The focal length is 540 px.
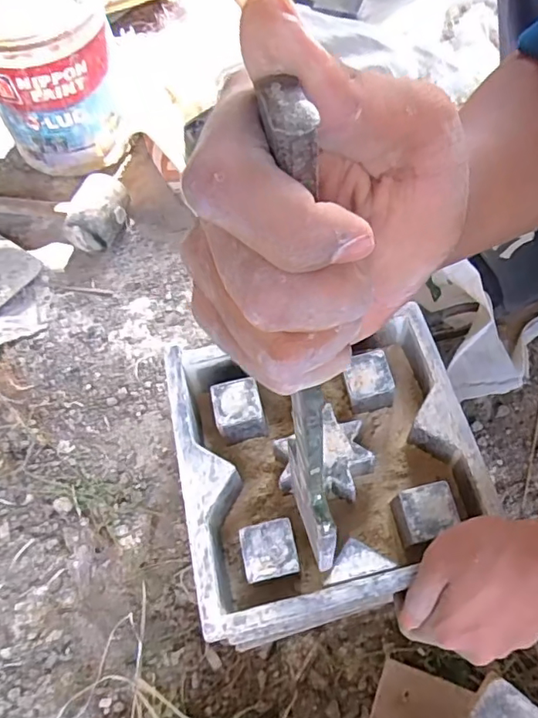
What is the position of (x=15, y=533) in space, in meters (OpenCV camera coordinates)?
(-0.250, 0.175, 0.548)

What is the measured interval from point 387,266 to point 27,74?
2.075ft

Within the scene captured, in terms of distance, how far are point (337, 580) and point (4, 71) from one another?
648 millimetres

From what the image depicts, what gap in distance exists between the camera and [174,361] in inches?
18.10

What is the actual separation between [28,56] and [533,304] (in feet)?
2.050

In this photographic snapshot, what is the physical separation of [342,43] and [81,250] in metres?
0.491

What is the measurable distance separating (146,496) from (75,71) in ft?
1.637

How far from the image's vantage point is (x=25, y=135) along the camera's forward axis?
718 mm

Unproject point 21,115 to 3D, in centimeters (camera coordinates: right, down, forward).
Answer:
(-30.0, -29.6, 69.1)

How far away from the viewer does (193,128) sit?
713 mm

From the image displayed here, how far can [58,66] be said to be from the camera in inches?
25.32

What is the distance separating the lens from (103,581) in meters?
0.511

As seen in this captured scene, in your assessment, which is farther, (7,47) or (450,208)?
(7,47)

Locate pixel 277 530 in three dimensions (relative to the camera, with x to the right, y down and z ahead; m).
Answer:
(0.007, 0.125, 0.388)

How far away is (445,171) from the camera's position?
6.02 inches

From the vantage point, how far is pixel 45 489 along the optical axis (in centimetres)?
55.8

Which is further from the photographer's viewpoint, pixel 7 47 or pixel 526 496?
pixel 7 47

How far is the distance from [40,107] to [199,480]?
52.5cm

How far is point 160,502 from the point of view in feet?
1.780

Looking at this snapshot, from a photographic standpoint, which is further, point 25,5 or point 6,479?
point 25,5

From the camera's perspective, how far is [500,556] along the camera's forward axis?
32.7 cm

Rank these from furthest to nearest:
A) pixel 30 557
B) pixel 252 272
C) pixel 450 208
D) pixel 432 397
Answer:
pixel 30 557, pixel 432 397, pixel 450 208, pixel 252 272

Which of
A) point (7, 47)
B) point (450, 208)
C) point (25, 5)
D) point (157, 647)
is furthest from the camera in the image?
point (25, 5)
